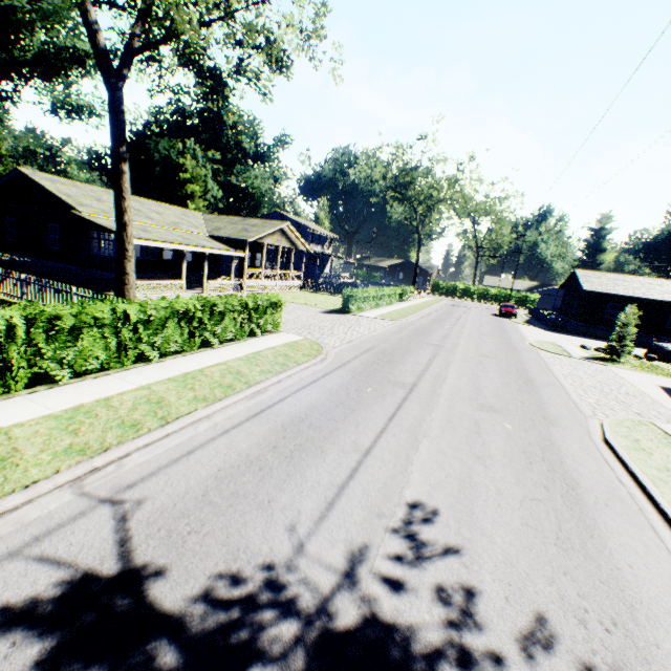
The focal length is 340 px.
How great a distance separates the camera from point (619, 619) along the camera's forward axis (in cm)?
400

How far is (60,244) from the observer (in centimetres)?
2183

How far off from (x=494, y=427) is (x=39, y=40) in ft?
187

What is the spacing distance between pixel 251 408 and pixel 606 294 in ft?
130

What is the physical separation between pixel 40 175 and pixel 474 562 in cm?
3080

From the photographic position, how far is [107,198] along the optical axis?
24.5m

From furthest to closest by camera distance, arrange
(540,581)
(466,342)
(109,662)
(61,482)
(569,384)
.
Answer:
1. (466,342)
2. (569,384)
3. (61,482)
4. (540,581)
5. (109,662)

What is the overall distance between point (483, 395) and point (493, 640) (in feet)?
27.7

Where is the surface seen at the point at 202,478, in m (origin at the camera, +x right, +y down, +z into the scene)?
(-2.13, 2.30, 5.38)

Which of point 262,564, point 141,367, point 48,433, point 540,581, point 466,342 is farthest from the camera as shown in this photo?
point 466,342

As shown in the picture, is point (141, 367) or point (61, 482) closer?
point (61, 482)

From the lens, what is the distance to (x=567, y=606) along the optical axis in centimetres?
406

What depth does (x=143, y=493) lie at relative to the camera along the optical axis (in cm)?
490

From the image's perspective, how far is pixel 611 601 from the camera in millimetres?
4219

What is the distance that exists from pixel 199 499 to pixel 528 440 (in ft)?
25.1

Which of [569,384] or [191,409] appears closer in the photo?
[191,409]

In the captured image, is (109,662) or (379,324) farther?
(379,324)

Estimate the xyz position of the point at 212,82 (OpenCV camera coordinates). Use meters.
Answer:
(-4.84, -9.95, 13.18)

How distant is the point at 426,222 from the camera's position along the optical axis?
181ft

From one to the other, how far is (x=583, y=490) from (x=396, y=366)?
288 inches

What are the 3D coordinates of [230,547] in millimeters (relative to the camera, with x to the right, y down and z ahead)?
(-1319, 2657, 4199)

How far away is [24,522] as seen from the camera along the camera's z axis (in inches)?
164

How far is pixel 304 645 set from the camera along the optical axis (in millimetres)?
3256
